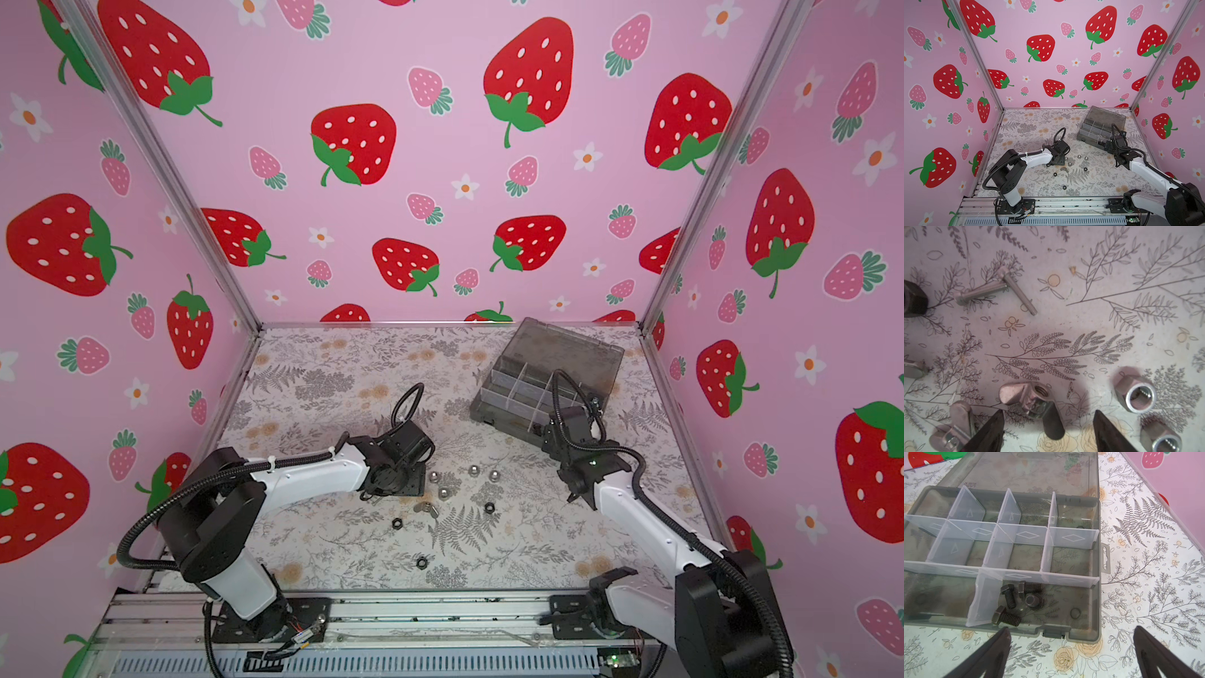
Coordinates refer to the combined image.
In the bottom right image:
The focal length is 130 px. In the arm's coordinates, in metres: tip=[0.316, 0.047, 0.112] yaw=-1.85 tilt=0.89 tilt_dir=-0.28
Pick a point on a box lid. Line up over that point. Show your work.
Box lid: pixel (1030, 471)
Where the gripper would land: (1073, 630)
Offset right in the picture ≈ -0.102 m
Offset up in the picture ≈ 0.313 m
Picture right, in the arm's axes = (cos(yaw), sin(yaw)) = (cos(-1.85), sin(-1.85)) = (-0.276, -0.961)
Picture up, in the arm's axes = (-sin(yaw), cos(yaw)) = (0.961, -0.276)
Move = offset right · picture right + offset up · picture up = -0.102 · (-0.276, -0.961) + 0.313 · (0.961, -0.276) = (0.329, 0.012) m
New position = tip + move = (0.316, 0.047) + (0.329, 0.012) = (0.645, 0.059) m
Length of the move = √(0.329² + 0.012²) = 0.329 m
Already lined up (within 0.02 m)? 0.329 ≥ 0.02, so no
